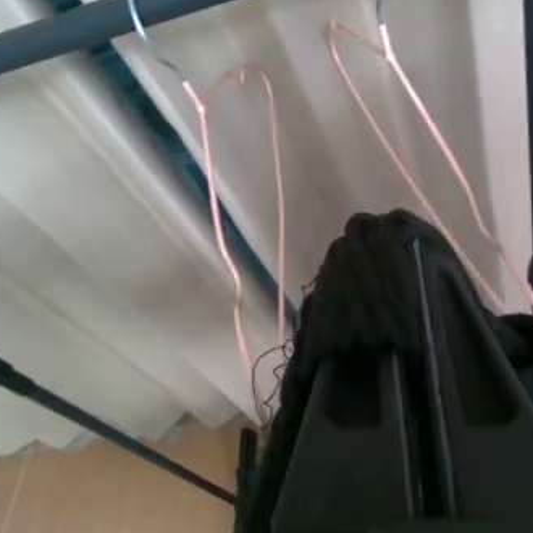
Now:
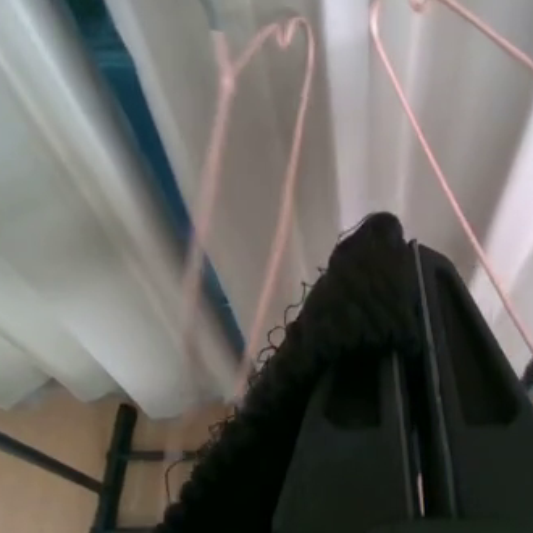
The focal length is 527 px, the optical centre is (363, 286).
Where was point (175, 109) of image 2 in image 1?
[217, 154]
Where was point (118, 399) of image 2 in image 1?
[240, 424]
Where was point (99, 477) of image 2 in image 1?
[235, 493]
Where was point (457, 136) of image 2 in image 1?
[438, 123]
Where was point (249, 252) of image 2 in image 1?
[305, 261]
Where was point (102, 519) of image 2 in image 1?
[242, 527]
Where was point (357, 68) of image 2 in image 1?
[337, 90]
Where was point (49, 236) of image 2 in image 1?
[156, 279]
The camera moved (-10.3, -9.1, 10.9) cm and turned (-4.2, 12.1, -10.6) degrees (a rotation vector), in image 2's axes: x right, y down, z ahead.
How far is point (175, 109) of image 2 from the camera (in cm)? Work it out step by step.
In image 1: (217, 154)
Lens distortion: small
Corrected for the turn = (217, 154) rotated by (4.2, -12.1, 10.6) degrees = (118, 61)
Shift in x = 118 - 175 = -57 px
Pixels from centre = 118 - 363 = -245 px
Depth = (focal length * move right - pixels from centre * move ahead) / shift = (527 * (-10.3) - (-245) * 10.9) / (-57) = (-5428.1 - (-2670.5)) / (-57) = -2757.6 / (-57) = 48.4 cm
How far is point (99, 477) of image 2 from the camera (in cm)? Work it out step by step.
In image 1: (235, 493)
Lens distortion: small
Corrected for the turn = (235, 493) rotated by (4.2, -12.1, 10.6) degrees = (78, 426)
Shift in y = 426 - 477 = -51 px
Pixels from centre = 426 - 286 = 140 px
Depth = (focal length * move down - pixels from centre * move ahead) / shift = (527 * (-9.1) - 140 * 10.9) / (-51) = (-4795.7 - 1526) / (-51) = -6321.7 / (-51) = 124.0 cm
